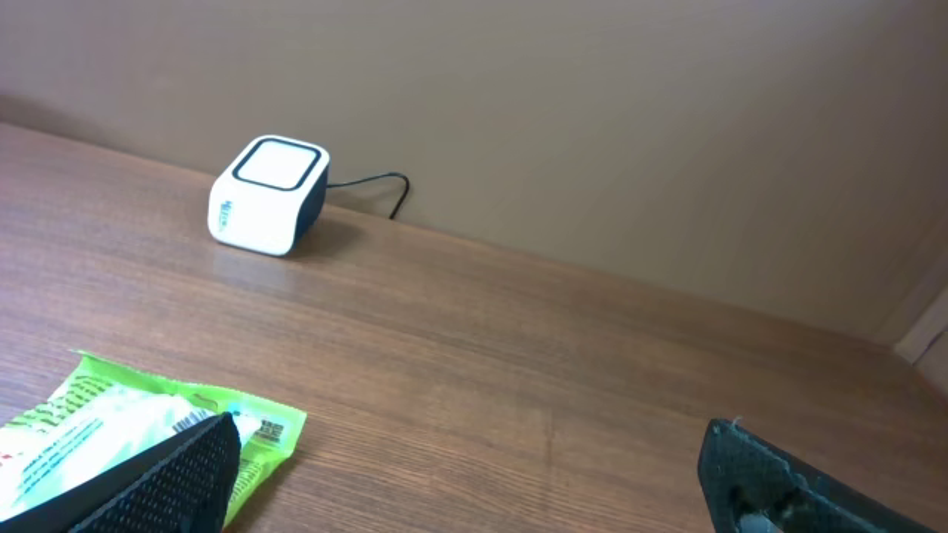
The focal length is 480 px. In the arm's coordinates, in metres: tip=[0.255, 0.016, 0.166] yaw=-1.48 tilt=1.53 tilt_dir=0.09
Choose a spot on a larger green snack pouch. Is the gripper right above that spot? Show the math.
Larger green snack pouch: at (116, 407)
Spot straight below the gripper: below the picture
Offset right in the picture ≈ -0.159 m
Offset up in the picture ≈ 0.119 m
Picture right, in the arm's axes = (cos(yaw), sin(yaw)) = (cos(-1.48), sin(-1.48)) = (0.091, -0.996)
Picture up, in the arm's axes = (-sin(yaw), cos(yaw)) = (0.996, 0.091)
Move = offset right · picture right + offset up · picture up = -0.159 · (0.091, -0.996) + 0.119 · (0.996, 0.091) = (0.104, 0.169) m
Goal = tip + move = (0.255, 0.016) + (0.104, 0.169) = (0.359, 0.185) m
Length of the move = √(0.104² + 0.169²) = 0.198 m
Lined up (within 0.02 m)? 0.198 ≥ 0.02, so no
